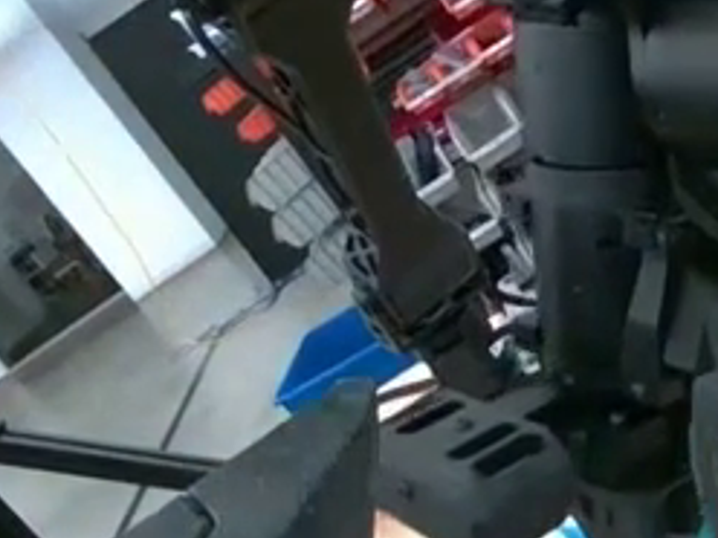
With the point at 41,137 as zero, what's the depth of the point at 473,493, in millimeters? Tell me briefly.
Just about -5075 mm.
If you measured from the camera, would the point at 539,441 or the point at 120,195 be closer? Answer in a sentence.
The point at 539,441 is closer to the camera.
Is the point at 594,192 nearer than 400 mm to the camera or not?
yes
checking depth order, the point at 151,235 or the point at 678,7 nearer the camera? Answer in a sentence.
The point at 678,7 is closer to the camera.
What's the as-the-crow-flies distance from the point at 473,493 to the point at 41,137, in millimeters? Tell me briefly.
Straight line: 5423 mm.
